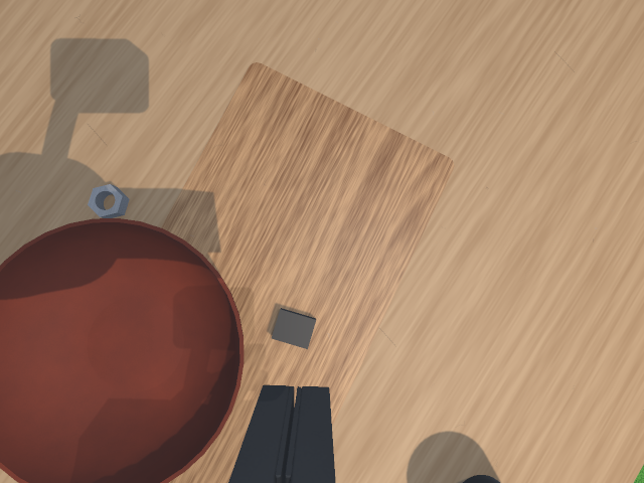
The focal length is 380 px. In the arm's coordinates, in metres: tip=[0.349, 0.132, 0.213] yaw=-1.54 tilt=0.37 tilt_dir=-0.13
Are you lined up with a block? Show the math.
Block: at (294, 328)
Going straight down, the gripper lands at: (301, 324)
Gap right in the picture ≈ -0.006 m
Gap up in the picture ≈ -0.003 m
Picture right, in the arm's axes = (cos(yaw), sin(yaw)) = (cos(-1.54), sin(-1.54)) = (0.031, -1.000)
Picture up, in the arm's axes = (-sin(yaw), cos(yaw)) = (1.000, 0.031)
Move = gap right * picture right + gap up * picture up = -0.006 * (0.031, -1.000) + (-0.003) * (1.000, 0.031) = (-0.003, 0.006) m
Target = tip + move = (0.349, 0.132) + (-0.003, 0.006) = (0.346, 0.138) m
Length of the move = sqrt((-0.003)^2 + 0.006^2) = 0.007 m
Lined up (within 0.02 m)? 0.007 < 0.02, so yes
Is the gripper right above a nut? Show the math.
Nut: at (100, 198)
Going straight down, the gripper lands at: (301, 324)
Gap right in the picture ≈ -0.178 m
Gap up in the picture ≈ 0.103 m
Picture right, in the arm's axes = (cos(yaw), sin(yaw)) = (cos(-1.54), sin(-1.54)) = (0.031, -1.000)
Picture up, in the arm's axes = (-sin(yaw), cos(yaw)) = (1.000, 0.031)
Move = gap right * picture right + gap up * picture up = -0.178 * (0.031, -1.000) + 0.103 * (1.000, 0.031) = (0.097, 0.181) m
Target = tip + move = (0.349, 0.132) + (0.097, 0.181) = (0.446, 0.313) m
Length of the move = sqrt(0.097^2 + 0.181^2) = 0.205 m
Lined up (within 0.02 m)? 0.205 >= 0.02, so no
